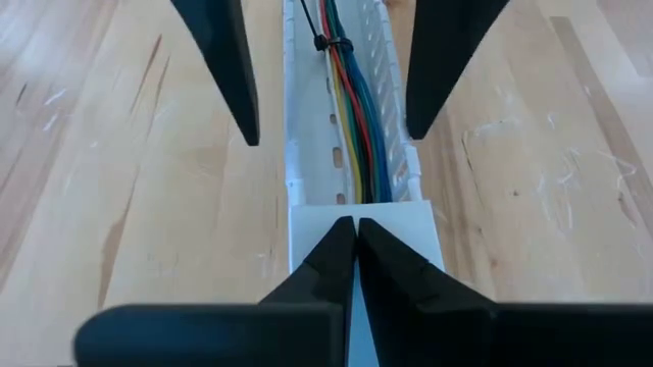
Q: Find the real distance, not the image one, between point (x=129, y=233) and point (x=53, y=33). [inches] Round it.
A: I'd say 5 in.
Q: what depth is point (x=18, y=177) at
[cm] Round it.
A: 15 cm from the camera.
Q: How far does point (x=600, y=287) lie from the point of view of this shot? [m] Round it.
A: About 0.15 m.
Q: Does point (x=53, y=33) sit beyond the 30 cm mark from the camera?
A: No
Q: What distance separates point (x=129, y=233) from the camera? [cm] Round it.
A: That's 14 cm.
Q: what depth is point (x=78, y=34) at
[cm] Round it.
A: About 19 cm from the camera.
